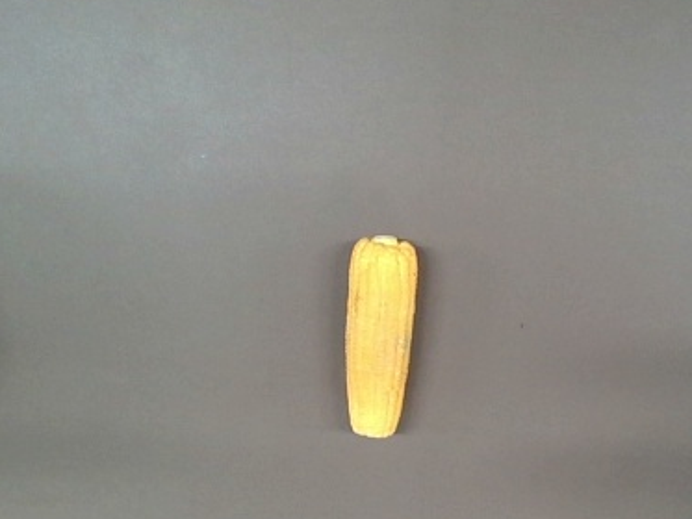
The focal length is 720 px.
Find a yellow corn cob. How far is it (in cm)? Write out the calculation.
Position in the image: (381, 297)
Edge pixels: (374, 436), (385, 237)
Span in the image = √((385 − 374)² + (436 − 237)²) = 199 px
Real span ≈ 15.4 cm
Depth = focal length × real span ÷ span in the image = 720 × 15.4 ÷ 199 = 55.7 cm
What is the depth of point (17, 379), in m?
0.590
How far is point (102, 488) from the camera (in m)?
0.611
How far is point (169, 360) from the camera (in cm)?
58.5
